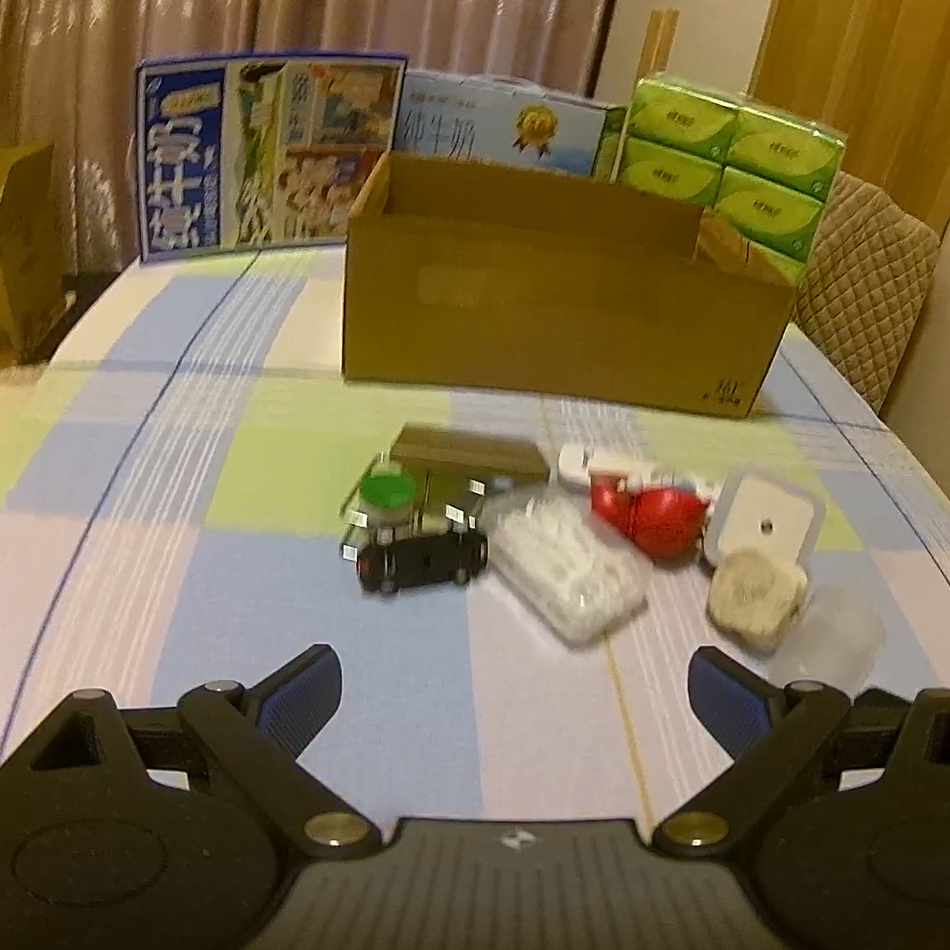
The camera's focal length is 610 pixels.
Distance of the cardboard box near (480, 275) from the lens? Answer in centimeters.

38.6 cm.

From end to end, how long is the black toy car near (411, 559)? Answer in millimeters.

66 mm.

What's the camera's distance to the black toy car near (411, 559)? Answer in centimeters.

29.3 cm.

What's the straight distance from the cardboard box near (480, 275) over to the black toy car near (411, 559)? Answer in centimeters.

20.3 cm.

